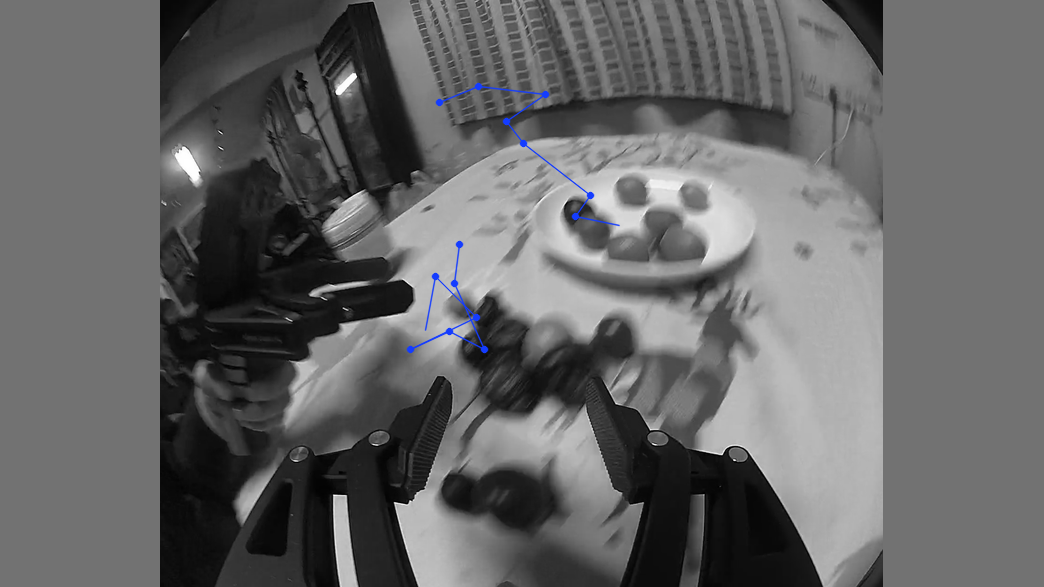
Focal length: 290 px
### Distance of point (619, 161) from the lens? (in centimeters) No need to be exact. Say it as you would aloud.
Forty-seven centimetres.

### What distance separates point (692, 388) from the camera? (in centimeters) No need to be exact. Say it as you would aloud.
Sixteen centimetres.

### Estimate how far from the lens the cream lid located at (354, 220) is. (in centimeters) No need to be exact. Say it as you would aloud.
Thirty-two centimetres.

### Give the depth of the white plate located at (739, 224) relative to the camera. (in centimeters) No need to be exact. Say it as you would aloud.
Twenty-four centimetres.

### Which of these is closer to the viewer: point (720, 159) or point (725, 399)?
Point (725, 399).

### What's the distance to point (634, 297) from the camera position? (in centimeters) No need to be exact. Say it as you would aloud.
Twenty-three centimetres.

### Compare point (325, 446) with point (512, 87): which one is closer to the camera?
Point (325, 446).

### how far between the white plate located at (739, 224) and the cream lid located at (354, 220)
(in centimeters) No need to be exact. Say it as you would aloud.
Forty-five centimetres.

